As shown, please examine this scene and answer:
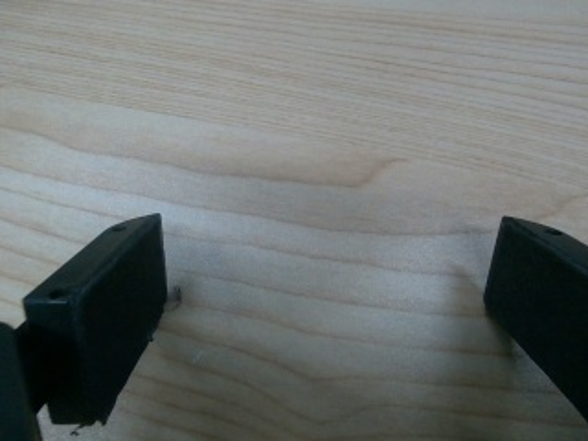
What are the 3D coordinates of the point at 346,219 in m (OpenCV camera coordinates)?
(0.014, 0.000, 0.112)

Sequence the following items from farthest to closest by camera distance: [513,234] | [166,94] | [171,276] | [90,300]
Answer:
1. [166,94]
2. [171,276]
3. [513,234]
4. [90,300]

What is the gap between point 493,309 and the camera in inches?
3.91

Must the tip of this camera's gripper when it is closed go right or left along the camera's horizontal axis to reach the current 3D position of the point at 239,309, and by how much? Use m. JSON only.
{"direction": "left", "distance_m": 0.020}

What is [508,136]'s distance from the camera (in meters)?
0.12

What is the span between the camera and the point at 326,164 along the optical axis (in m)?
0.12

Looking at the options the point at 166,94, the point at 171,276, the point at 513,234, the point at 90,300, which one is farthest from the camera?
the point at 166,94

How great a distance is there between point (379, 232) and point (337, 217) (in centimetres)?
1.2

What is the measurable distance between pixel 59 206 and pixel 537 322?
0.399 feet

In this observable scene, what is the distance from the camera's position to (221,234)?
110 millimetres

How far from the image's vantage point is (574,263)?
0.07m

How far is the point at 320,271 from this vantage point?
0.346 feet

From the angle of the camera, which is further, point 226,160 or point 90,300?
point 226,160

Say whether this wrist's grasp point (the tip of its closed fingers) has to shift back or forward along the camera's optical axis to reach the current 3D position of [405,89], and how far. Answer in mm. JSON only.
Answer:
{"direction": "forward", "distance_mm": 21}

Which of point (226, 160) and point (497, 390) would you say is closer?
point (497, 390)

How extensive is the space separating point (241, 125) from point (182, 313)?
0.199 ft

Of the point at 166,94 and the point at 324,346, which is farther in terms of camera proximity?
the point at 166,94

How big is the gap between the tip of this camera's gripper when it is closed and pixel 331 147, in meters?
0.03

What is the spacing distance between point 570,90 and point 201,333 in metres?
0.14

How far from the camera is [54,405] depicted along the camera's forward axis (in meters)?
0.06

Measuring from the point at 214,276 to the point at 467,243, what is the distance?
69 mm

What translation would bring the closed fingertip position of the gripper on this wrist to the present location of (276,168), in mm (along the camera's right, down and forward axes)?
(-12, -22, 7)

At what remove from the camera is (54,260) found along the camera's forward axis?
0.348ft

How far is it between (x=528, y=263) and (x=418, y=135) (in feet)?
0.19

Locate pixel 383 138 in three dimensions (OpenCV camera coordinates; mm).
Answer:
(28, -25, 124)

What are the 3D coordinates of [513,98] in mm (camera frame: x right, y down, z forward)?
(72, -40, 132)

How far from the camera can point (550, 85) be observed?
134mm
